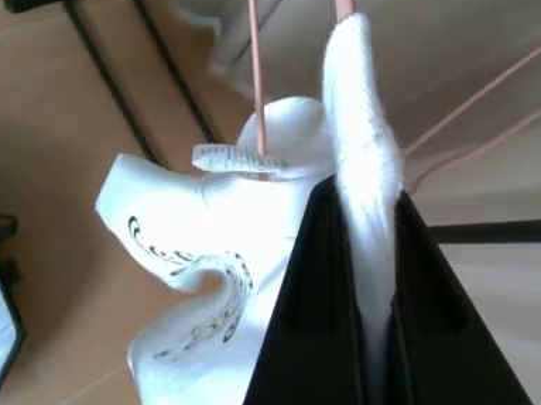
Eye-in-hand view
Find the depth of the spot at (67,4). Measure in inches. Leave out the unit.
46.1
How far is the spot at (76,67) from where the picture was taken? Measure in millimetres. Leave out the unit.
1186
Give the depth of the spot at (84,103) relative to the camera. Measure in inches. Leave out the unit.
46.8
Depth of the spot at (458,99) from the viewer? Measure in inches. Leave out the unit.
31.3
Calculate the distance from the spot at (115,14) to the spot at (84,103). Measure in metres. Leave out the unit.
0.247
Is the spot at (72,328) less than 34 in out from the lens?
No
